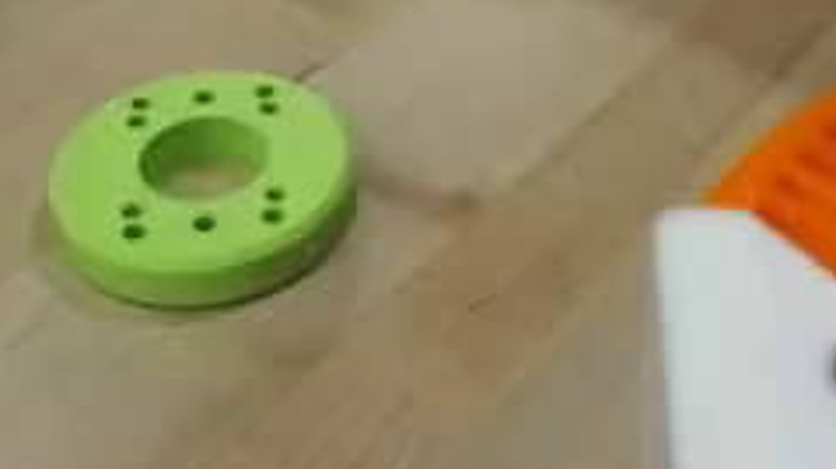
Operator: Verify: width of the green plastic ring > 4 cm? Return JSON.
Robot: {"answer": true}
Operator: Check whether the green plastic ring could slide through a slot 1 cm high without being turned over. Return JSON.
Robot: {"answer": false}
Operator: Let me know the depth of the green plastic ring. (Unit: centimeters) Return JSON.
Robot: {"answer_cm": 39.6}
